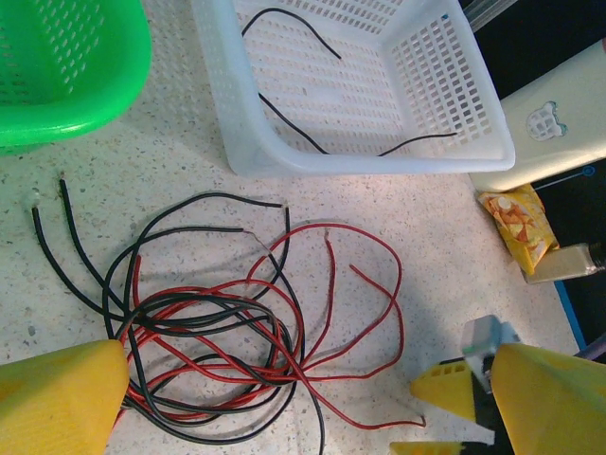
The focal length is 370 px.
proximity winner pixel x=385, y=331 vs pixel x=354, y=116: pixel x=385, y=331
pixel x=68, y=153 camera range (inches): 9.7
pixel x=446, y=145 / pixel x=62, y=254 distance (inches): 16.4
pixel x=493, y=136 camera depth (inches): 16.5
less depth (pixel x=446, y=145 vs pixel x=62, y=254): pixel x=62, y=254
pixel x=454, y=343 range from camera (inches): 16.5
